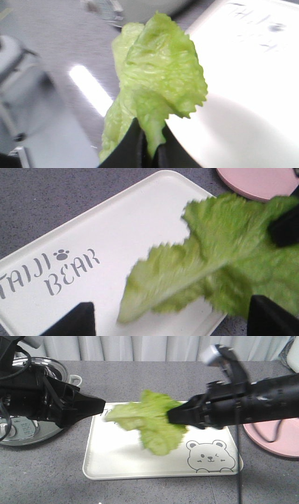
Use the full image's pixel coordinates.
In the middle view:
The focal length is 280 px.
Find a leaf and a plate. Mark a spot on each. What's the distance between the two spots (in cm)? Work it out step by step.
Leaf: pixel (222, 260), depth ≈ 21.0 cm
Plate: pixel (253, 168), depth ≈ 59.6 cm
Gap across the image ≈ 22.3 cm
Depth gap = 59.6 - 21.0 = 38.6 cm
Total distance = sqrt(gap across the image^2 + depth gap^2) = sqrt(22.3^2 + 38.6^2) = 44.6 cm
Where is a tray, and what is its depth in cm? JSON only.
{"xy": [86, 236], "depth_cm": 43.0}
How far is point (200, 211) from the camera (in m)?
0.23
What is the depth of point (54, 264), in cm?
39.4
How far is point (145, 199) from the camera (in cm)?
49.8
